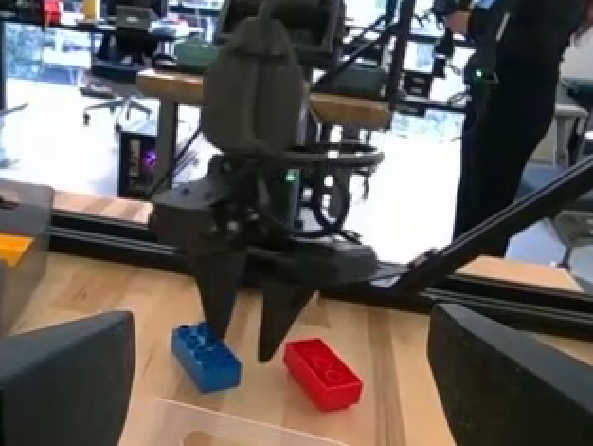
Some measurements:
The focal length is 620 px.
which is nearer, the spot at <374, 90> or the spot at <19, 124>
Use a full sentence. Comparing the spot at <374, 90> and the spot at <19, 124>, the smaller distance from the camera belongs to the spot at <374, 90>.
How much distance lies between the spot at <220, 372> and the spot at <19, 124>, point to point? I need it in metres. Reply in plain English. Straight-line distance, the spot at <220, 372> to the spot at <19, 124>: 4.14 m.
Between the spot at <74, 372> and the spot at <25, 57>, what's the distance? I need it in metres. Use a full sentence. Between the spot at <74, 372> and the spot at <25, 57>, the distance is 4.62 m.
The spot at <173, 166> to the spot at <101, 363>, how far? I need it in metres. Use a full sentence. The distance separating the spot at <173, 166> and the spot at <101, 363> is roughly 2.02 m.
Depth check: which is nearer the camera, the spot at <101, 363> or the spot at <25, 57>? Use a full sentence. Comparing the spot at <101, 363> and the spot at <25, 57>, the smaller distance from the camera belongs to the spot at <101, 363>.
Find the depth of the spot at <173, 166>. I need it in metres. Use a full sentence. The spot at <173, 166> sits 2.06 m from the camera.
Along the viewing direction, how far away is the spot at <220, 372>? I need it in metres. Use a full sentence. The camera sees the spot at <220, 372> at a depth of 0.46 m.
